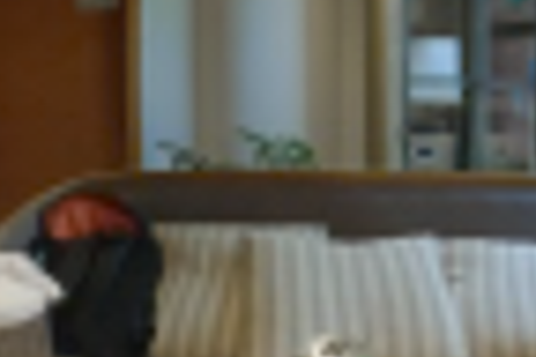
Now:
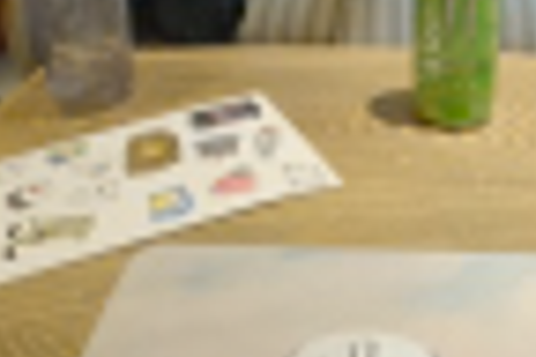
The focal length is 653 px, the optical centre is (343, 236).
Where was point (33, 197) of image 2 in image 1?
out of view
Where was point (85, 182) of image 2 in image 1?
out of view
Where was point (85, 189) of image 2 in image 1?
out of view
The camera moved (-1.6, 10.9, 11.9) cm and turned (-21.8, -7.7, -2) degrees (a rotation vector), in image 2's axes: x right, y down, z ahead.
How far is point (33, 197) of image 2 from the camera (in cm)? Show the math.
Same point in image 1: out of view, so can't triangulate
Depth by eye ≈ 39.8 cm
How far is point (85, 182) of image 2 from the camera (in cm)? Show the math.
Same point in image 1: out of view, so can't triangulate
Depth by eye ≈ 40.9 cm
